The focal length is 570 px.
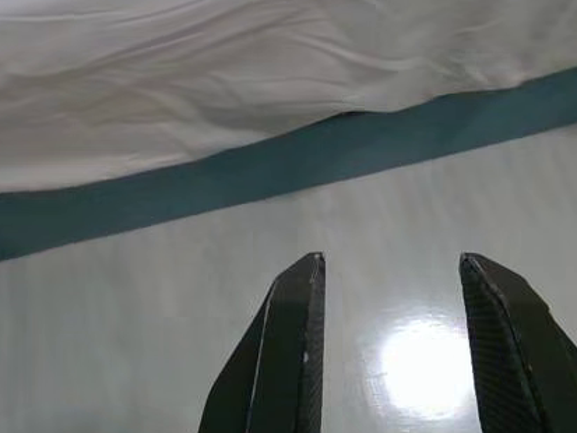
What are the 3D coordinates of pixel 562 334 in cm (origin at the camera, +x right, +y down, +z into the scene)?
(4.0, 1.7, 8.1)

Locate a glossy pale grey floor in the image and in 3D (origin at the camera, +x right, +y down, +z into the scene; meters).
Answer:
[106,345], at (-0.236, 0.169, 0.776)

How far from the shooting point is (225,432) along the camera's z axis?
0.239ft

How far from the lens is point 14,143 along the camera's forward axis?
1.756 feet

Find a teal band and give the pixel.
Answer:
[356,144]

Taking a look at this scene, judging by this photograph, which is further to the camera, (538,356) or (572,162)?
(572,162)

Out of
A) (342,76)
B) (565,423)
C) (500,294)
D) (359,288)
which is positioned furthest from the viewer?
(359,288)

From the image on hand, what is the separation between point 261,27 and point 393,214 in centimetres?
42.5

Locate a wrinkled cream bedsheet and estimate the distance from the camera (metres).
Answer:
[288,24], 0.475 metres

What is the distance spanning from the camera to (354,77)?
1.773 feet

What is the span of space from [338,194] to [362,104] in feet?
0.902

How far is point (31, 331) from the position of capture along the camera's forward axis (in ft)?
2.559

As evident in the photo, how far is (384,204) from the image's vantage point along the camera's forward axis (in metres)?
0.831

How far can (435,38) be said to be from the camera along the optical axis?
0.522 meters

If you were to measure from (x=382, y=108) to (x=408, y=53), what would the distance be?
74 mm

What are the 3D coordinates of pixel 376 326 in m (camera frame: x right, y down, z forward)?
(0.123, 0.151, 0.783)

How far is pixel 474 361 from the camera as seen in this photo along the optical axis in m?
0.104

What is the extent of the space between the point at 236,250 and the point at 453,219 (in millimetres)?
320

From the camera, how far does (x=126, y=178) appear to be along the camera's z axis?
67.0cm

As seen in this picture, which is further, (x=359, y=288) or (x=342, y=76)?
(x=359, y=288)
